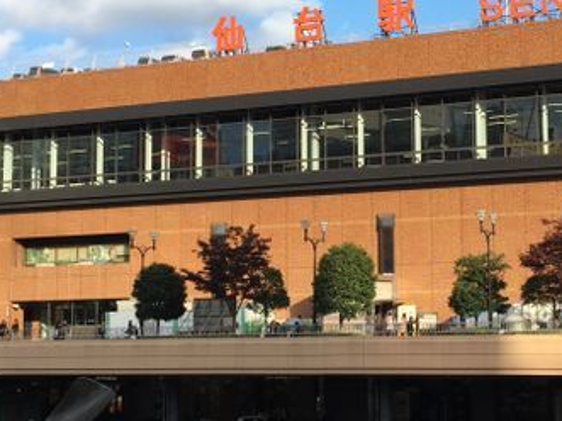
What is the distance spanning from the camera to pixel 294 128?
69351 mm

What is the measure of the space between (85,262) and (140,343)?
22.3 metres

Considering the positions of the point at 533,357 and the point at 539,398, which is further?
the point at 539,398

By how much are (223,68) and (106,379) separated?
22.3 meters

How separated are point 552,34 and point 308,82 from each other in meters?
15.9

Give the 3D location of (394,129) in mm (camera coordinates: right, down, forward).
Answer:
(6948, -4937, 66038)

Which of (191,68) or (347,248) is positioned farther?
(191,68)

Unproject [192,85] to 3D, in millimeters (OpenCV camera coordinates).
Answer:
(-5715, -8225, 72704)

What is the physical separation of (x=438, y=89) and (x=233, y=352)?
2141cm

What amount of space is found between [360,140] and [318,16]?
9111 millimetres

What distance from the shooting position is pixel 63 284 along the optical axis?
7714cm

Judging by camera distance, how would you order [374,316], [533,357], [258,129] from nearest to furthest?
1. [533,357]
2. [374,316]
3. [258,129]

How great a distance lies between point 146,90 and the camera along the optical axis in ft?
244

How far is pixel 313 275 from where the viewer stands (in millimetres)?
66737

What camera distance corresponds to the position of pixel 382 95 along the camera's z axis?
215 feet

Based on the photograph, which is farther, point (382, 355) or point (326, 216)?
point (326, 216)

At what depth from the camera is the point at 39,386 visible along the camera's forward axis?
6984 cm

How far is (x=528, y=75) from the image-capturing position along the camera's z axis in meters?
61.1

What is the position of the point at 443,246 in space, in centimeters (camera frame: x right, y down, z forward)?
(956, 215, 6323)

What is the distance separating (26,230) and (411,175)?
95.7 ft

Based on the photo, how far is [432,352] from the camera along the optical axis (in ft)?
155

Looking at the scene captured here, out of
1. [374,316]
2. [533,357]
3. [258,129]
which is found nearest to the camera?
[533,357]

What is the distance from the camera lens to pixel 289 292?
223 feet
